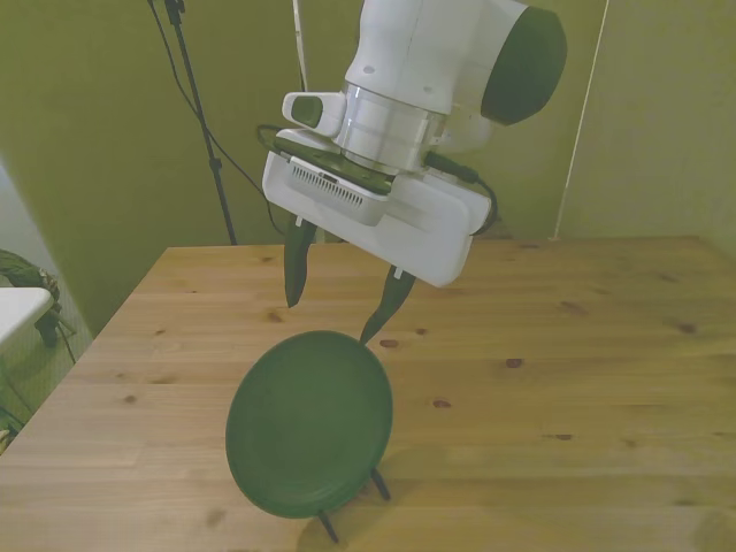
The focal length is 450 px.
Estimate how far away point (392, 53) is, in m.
0.310
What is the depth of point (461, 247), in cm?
34.7
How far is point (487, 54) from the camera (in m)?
0.370
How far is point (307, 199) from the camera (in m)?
0.399
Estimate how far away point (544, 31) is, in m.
0.363
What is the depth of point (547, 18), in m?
0.368
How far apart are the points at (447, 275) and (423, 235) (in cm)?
3.7
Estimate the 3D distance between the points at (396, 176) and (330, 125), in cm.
6.4
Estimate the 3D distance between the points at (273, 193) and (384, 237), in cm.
12.0
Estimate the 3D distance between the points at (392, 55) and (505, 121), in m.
0.148
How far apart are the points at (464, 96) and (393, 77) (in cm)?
11.2
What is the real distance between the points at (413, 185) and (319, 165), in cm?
9.1
